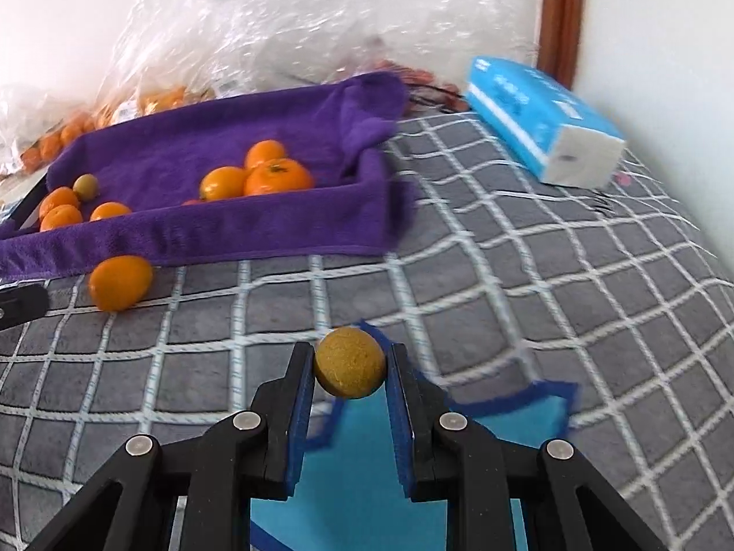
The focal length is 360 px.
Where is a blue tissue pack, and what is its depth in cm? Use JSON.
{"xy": [556, 135], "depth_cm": 21.1}
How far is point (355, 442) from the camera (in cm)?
12.4
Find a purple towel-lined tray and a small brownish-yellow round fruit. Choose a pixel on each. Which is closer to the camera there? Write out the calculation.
Purple towel-lined tray: at (152, 163), depth: about 30.4 cm
Small brownish-yellow round fruit: at (347, 356), depth: about 10.8 cm
Comparison: 10.8 < 30.4
Closer: small brownish-yellow round fruit
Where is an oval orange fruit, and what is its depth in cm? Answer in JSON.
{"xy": [274, 176], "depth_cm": 19.9}
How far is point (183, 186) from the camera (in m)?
0.26
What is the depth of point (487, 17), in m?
0.35
